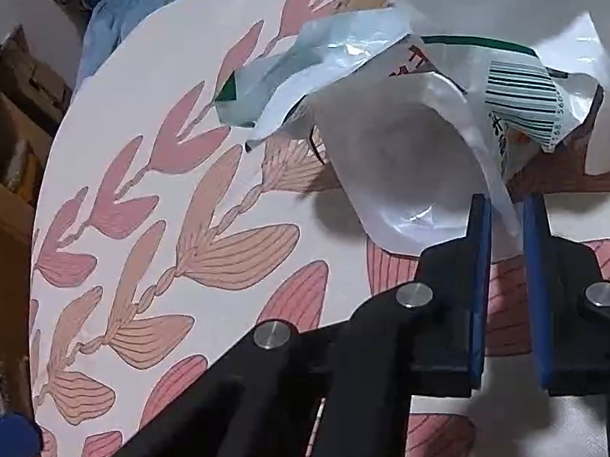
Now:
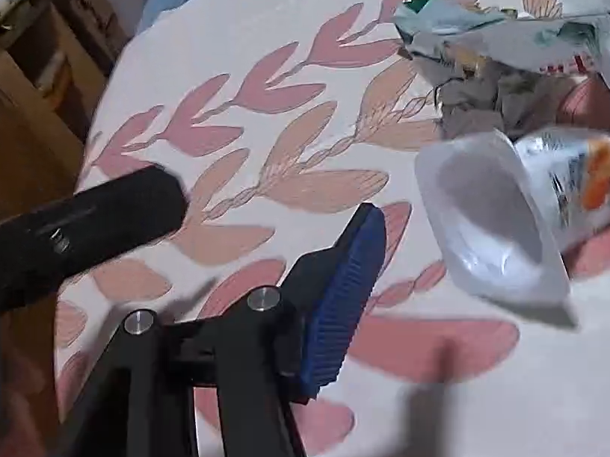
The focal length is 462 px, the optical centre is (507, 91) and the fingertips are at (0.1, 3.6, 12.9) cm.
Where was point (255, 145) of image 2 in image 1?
[170, 215]
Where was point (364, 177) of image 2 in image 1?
[275, 235]
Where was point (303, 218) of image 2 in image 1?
[220, 298]
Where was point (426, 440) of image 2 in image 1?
out of view
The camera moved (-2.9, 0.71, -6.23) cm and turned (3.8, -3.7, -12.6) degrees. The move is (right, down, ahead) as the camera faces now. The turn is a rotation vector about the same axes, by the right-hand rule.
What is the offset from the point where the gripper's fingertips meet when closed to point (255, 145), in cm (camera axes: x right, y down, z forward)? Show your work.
In image 1: (170, 215)
Lens distortion: too large to triangulate
Estimated depth ≈ 29.9 cm
Right of the camera ≈ -18.4 cm
Down from the camera ≈ 4.0 cm
From the fingertips = (right, down, depth) − fingertips = (-18.4, 4.0, 29.9) − (0.1, 3.6, 12.9) = (-18.5, 0.4, 17.0) cm
Between the fingers? no
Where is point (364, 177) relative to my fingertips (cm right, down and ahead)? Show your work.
In image 1: (275, 235)
Lens distortion: too large to triangulate
Estimated depth ≈ 26.2 cm
Right of the camera ≈ -8.5 cm
Down from the camera ≈ 5.1 cm
From the fingertips = (right, down, depth) − fingertips = (-8.5, 5.1, 26.2) − (0.1, 3.6, 12.9) = (-8.6, 1.5, 13.3) cm
Between the fingers? no
